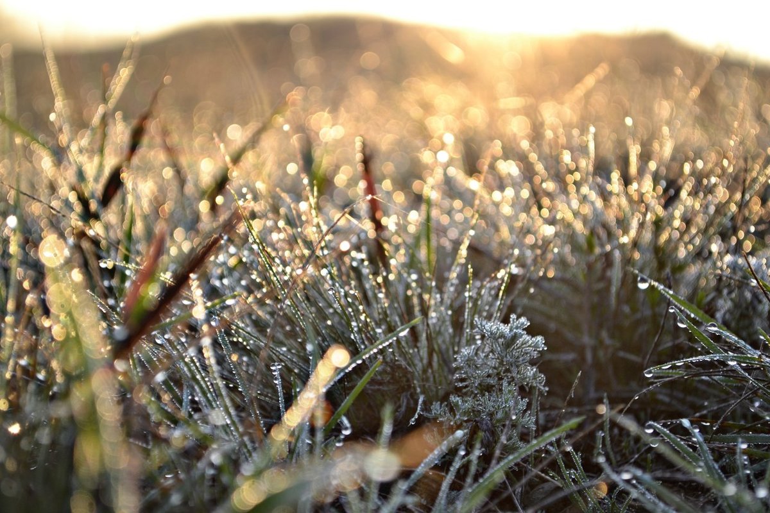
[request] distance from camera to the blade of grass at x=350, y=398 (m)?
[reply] 0.419 metres.
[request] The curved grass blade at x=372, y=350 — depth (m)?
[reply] 0.430 metres.
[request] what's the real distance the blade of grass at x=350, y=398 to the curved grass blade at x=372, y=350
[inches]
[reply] 0.9 inches.
